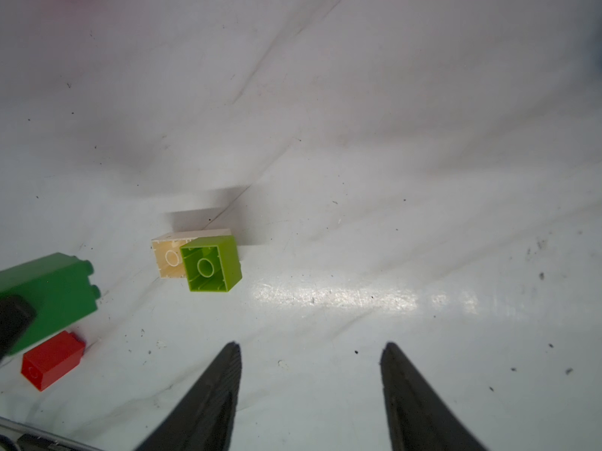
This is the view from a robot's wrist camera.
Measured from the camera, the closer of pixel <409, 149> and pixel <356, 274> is pixel <409, 149>.
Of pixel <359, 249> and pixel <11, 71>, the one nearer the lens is pixel <359, 249>.
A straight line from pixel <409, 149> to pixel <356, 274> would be 8.7 cm long.
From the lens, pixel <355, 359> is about 20.3 cm away.
